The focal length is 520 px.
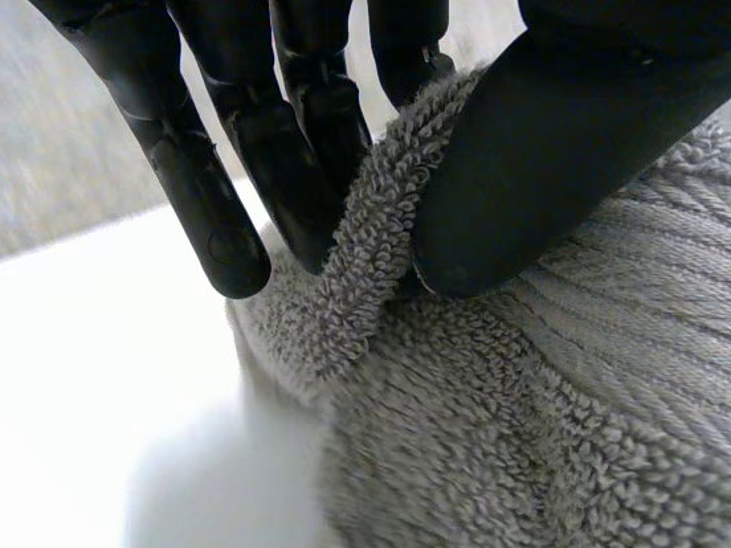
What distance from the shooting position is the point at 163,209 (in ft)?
1.755

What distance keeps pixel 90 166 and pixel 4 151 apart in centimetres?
6.8

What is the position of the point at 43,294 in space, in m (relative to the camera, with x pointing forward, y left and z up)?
(0.405, 0.246, -0.016)

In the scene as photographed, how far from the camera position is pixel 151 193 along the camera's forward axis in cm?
54.3

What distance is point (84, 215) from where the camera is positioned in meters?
0.521

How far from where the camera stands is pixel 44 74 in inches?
18.56

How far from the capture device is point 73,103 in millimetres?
488

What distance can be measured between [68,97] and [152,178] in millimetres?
100

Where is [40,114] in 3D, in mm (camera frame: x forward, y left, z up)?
(479, 293, 144)

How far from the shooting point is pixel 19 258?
49.4 cm

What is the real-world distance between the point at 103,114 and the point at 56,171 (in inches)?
2.75

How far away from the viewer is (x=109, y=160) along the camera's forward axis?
51.6cm

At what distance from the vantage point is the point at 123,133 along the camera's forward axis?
1.689 ft

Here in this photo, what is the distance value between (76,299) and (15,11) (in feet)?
0.863

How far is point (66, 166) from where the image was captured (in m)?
0.502

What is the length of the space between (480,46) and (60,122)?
489 mm

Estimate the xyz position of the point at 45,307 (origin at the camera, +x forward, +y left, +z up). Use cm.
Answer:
(38.1, 23.0, -2.4)
